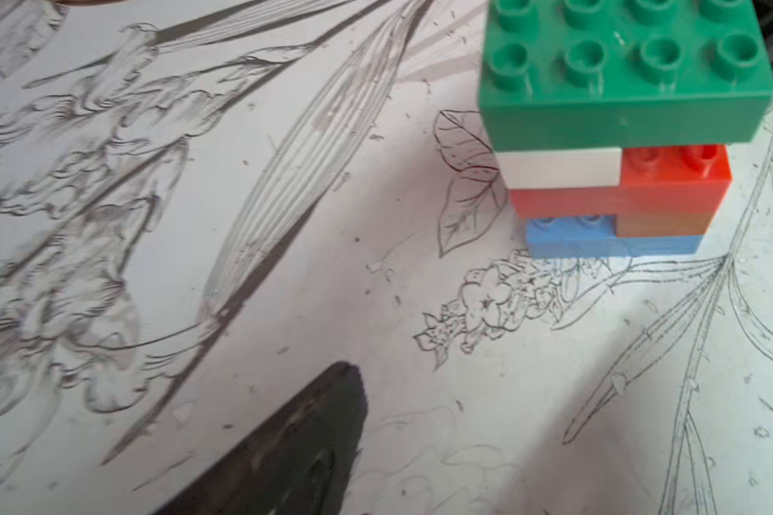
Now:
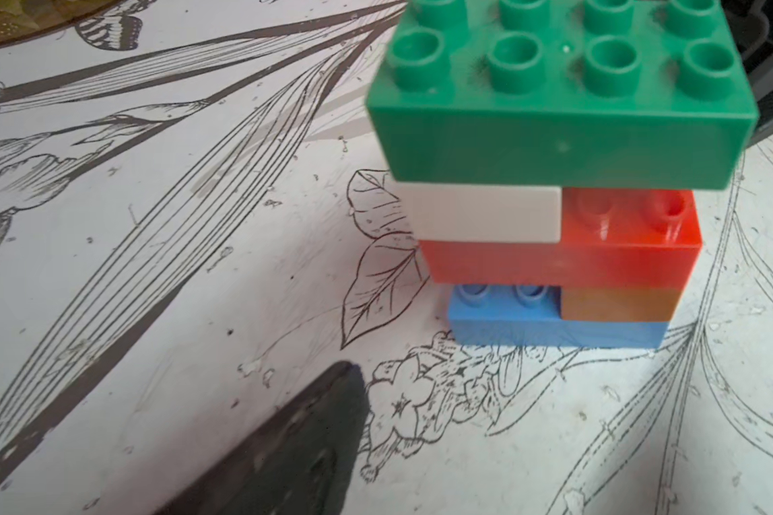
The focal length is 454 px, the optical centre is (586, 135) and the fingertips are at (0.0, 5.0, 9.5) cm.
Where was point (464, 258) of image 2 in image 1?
[543, 199]
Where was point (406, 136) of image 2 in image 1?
[505, 123]
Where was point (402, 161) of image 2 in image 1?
[501, 139]
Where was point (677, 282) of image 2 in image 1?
[709, 208]
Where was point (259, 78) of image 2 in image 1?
[352, 22]
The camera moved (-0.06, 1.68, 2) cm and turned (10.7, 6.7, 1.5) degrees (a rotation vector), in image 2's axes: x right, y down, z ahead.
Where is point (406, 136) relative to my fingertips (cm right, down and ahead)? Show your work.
In image 1: (505, 123)
Lens distortion: small
Corrected for the turn = (505, 123) rotated by (-10.7, -6.7, -1.5) degrees = (448, 212)
Shift in y = 212 - 136 = 76 px
Pixels from centre = 212 - 135 = 77 px
Depth = (focal length · move down - pixels from centre · move ahead) / shift = (454 · 1.68 - 77 · 2) / 76 = (762.72 - 154) / 76 = 608.72 / 76 = 8.0 cm
Right of the camera = (x - centre x) · depth / focal length = (406 - 586) · 8.0 / 454 = -3.2 cm
Down from the camera = (y - centre y) · depth / focal length = (136 - 135) · 8.0 / 454 = 0.0 cm
Offset = (right, down, depth) - fingertips = (-3.2, 0.0, 8.0) - (0.0, 5.0, 9.5) = (-3.2, -5.0, -1.5) cm
Would the fingertips close on that exact spot? no
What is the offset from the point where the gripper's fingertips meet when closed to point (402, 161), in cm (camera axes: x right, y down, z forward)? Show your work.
In image 1: (501, 139)
Lens distortion: small
Corrected for the turn = (501, 139) rotated by (-10.7, -6.7, -1.5) degrees = (443, 230)
Shift in y = 230 - 161 = 69 px
Pixels from centre = 230 - 135 = 95 px
Depth = (focal length · move down - pixels from centre · move ahead) / shift = (454 · 1.68 - 95 · 2) / 69 = (762.72 - 190) / 69 = 572.72 / 69 = 8.3 cm
Right of the camera = (x - centre x) · depth / focal length = (402 - 586) · 8.3 / 454 = -3.4 cm
Down from the camera = (y - centre y) · depth / focal length = (161 - 135) · 8.3 / 454 = 0.5 cm
Offset = (right, down, depth) - fingertips = (-3.4, 0.5, 8.3) - (0.0, 5.0, 9.5) = (-3.4, -4.5, -1.2) cm
Would the fingertips close on that exact spot? no
